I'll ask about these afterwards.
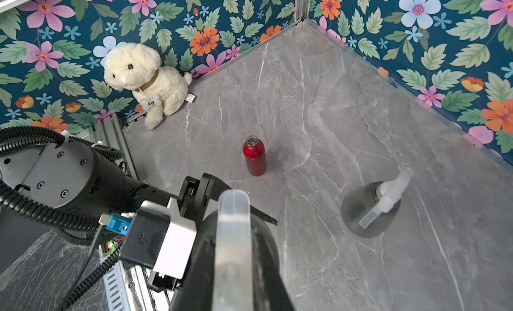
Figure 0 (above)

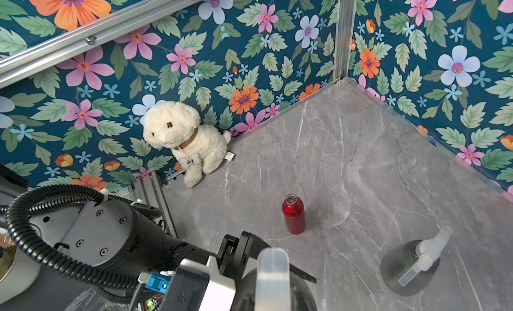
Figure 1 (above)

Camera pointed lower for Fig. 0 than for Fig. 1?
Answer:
yes
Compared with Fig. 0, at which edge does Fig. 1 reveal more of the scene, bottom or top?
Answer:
top
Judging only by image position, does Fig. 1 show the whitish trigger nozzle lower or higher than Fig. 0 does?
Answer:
lower
